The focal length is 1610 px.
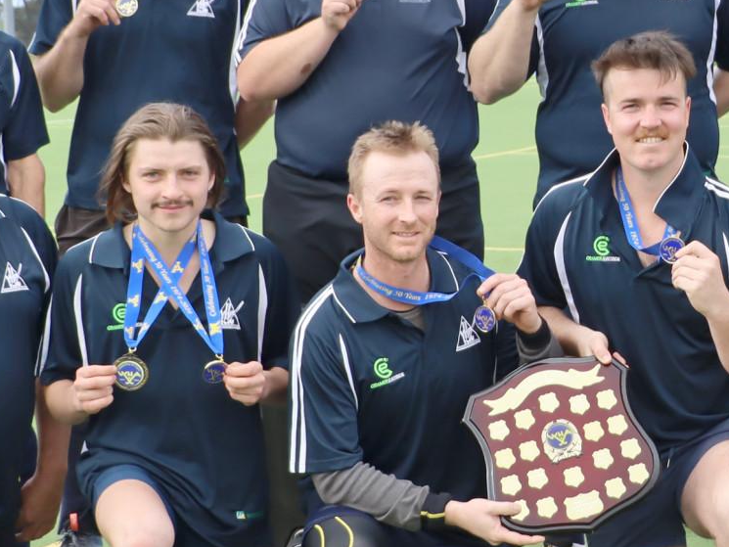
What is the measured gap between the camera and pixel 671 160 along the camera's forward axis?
165 inches

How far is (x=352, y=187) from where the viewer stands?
4306mm

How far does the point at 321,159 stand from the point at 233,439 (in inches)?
43.6

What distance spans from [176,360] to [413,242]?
2.21 ft

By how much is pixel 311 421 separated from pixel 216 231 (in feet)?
1.96

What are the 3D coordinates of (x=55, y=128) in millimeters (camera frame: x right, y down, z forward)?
(-4511, -2148, 24792)

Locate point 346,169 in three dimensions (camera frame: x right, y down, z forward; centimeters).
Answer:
(-5, -32, 503)

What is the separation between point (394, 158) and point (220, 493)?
97 cm

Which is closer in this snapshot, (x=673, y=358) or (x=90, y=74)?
(x=673, y=358)

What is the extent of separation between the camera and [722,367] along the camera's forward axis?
4.26 metres

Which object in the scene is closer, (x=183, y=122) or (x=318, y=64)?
(x=183, y=122)

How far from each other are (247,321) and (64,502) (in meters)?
1.61

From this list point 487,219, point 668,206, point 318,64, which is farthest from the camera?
point 487,219

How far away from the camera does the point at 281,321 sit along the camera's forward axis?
439cm

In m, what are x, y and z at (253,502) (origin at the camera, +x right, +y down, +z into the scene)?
(-0.28, 0.60, 4.29)

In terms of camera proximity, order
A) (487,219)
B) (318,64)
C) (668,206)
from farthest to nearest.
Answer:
(487,219), (318,64), (668,206)

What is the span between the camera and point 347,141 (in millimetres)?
4953

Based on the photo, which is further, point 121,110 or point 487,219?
point 487,219

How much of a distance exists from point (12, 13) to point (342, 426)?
32804 mm

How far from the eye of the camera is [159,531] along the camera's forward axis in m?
3.92

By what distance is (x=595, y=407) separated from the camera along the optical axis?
4041mm

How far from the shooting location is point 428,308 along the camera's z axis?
4.24 m

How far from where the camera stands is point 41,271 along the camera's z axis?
441cm
